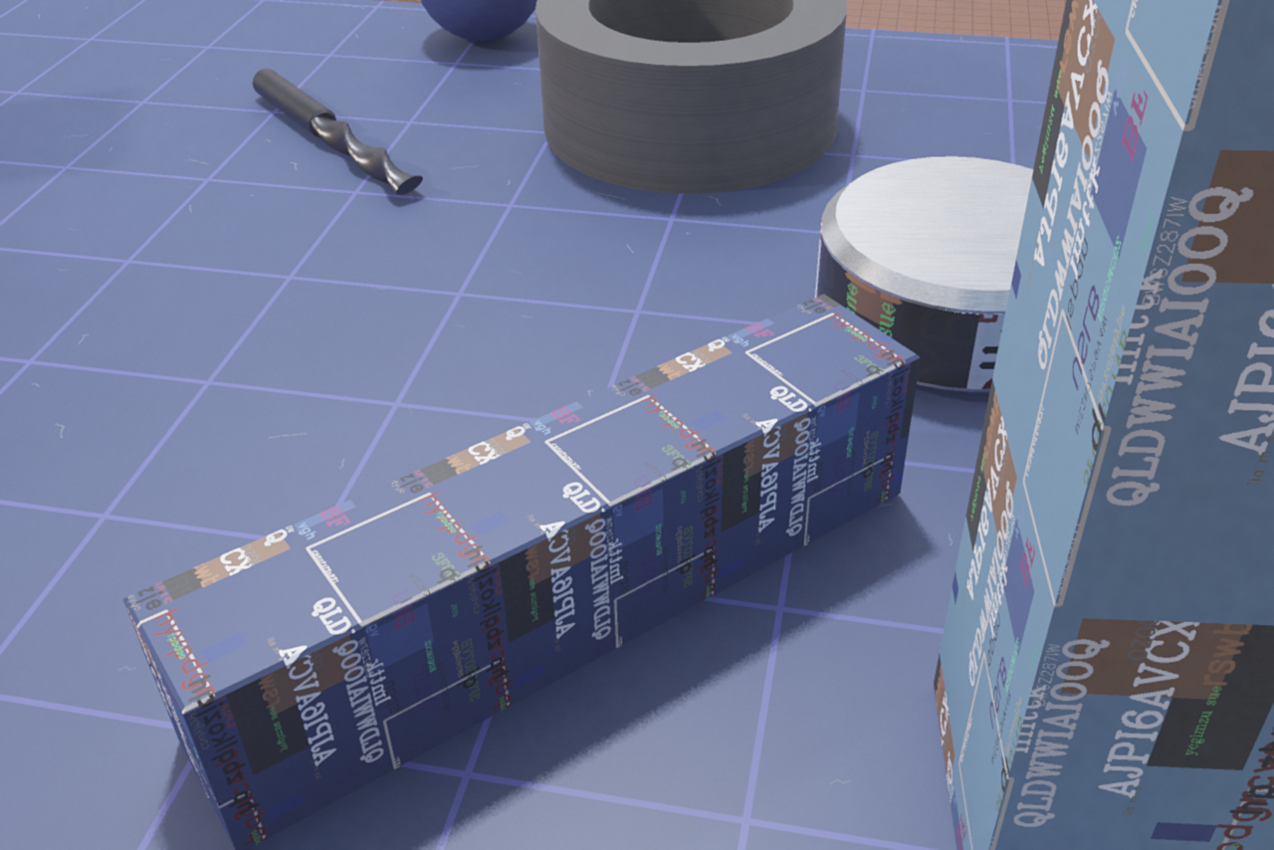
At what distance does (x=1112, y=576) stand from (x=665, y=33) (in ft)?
1.270

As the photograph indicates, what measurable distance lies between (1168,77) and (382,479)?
24.0 centimetres

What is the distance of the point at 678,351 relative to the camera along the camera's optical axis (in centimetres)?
37.9

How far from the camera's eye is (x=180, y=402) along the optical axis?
0.365 metres

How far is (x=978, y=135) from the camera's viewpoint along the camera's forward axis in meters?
0.486

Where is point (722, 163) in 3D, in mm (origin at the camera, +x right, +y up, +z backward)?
(30, 92, -448)

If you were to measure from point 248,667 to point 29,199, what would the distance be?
30.4cm

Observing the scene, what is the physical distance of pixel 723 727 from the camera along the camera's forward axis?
272 millimetres

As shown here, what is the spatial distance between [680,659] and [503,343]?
0.135 meters

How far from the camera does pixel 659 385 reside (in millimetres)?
292

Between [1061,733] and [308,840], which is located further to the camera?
[308,840]

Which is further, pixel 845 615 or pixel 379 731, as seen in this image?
pixel 845 615

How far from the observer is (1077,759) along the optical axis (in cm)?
20.2

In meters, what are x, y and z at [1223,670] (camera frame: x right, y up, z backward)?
(0.086, -0.036, -0.186)

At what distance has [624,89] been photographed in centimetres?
43.6

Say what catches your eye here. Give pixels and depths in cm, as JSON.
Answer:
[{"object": "box", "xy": [518, 561], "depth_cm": 25.3}]

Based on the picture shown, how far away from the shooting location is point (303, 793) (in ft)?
0.823

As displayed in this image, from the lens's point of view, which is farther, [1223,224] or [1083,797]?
[1083,797]
